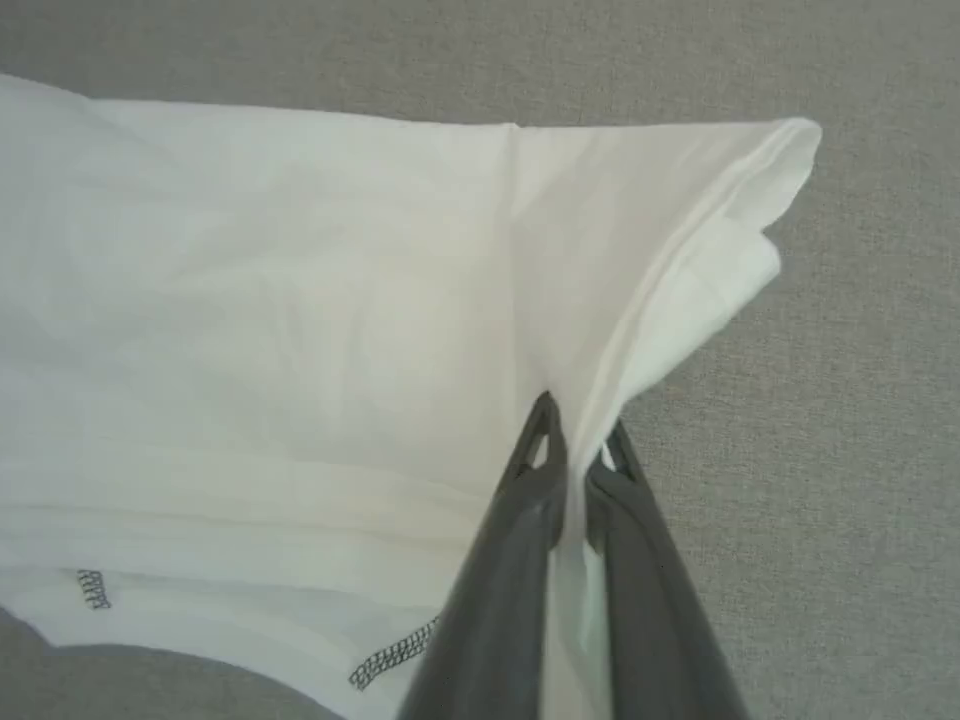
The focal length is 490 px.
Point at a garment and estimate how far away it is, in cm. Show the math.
Location: (259, 303)
Endpoints: (335, 593), (367, 117)
Span in the image = sqrt((367 - 335)^2 + (593 - 117)^2) = 477 px
True span ≈ 19.2 cm
Depth = focal length * true span / span in the image = 490 * 19.2 / 477 = 19.7 cm
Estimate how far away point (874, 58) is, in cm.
23.9
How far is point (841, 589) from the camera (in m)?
0.189
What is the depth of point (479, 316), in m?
0.196
